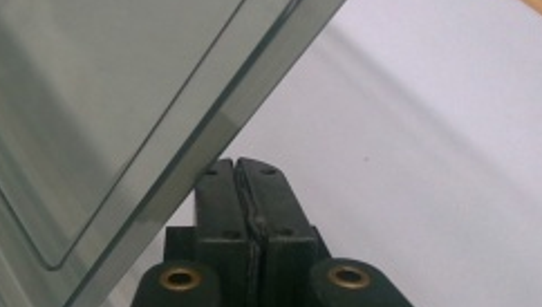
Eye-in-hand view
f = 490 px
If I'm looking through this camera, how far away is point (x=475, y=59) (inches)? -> It's about 8 inches away.
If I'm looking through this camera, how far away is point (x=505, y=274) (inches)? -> It's about 7 inches away.
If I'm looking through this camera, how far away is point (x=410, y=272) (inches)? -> It's about 7 inches away.
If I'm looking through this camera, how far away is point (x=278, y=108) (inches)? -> It's about 7 inches away.
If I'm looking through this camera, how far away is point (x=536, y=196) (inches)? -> It's about 7 inches away.
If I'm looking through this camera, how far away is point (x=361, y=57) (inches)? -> It's about 8 inches away.
